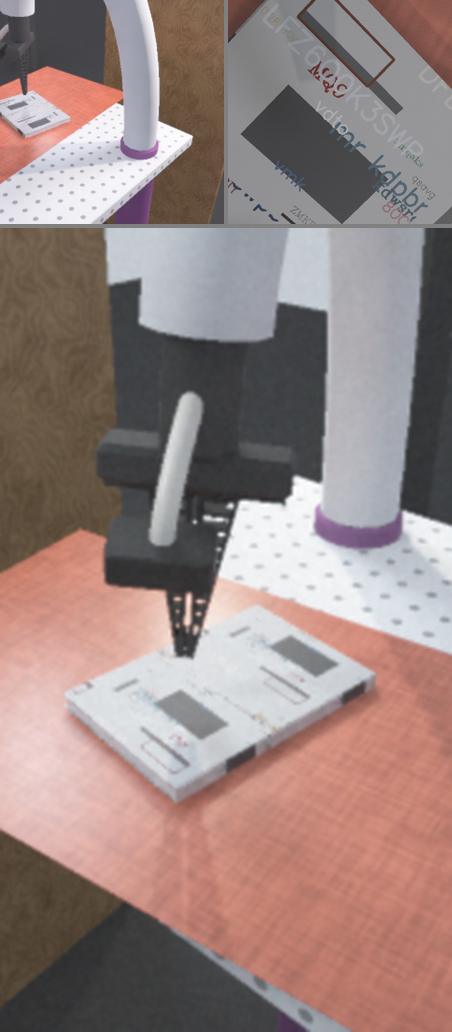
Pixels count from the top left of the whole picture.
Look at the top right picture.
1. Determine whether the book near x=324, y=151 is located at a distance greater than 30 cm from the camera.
no
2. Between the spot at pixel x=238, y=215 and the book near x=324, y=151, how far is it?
approx. 4.3 cm
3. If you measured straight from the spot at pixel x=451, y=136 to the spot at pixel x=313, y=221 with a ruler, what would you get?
approx. 6.5 cm
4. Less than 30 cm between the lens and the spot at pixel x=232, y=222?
yes
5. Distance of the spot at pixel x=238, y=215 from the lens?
approx. 14.3 cm
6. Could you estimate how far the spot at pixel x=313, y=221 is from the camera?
approx. 14.3 cm
